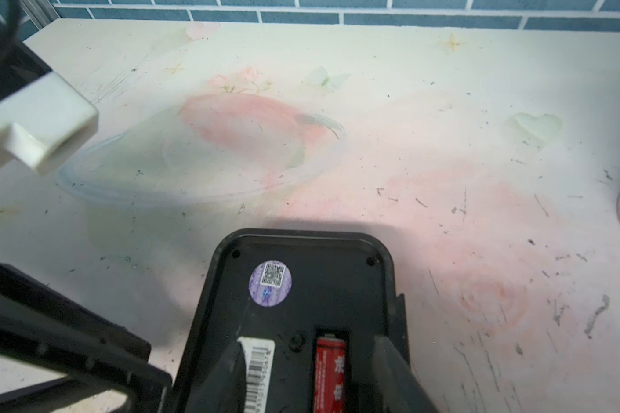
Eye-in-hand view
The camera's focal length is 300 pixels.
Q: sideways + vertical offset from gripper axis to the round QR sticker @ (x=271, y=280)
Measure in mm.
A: left by 17 mm, then down by 27 mm
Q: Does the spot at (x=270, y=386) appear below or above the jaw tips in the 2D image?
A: below
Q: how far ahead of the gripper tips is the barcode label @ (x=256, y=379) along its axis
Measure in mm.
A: 18 mm
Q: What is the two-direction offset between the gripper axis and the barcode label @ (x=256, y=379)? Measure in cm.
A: left by 2.0 cm, then down by 4.4 cm
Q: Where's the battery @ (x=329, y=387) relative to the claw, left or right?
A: right
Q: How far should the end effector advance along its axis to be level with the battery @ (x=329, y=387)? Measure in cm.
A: 1.5 cm
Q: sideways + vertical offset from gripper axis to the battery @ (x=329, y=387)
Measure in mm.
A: right by 11 mm, then down by 44 mm
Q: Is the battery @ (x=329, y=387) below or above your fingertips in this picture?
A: below
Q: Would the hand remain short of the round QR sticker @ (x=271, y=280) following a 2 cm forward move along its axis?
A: yes
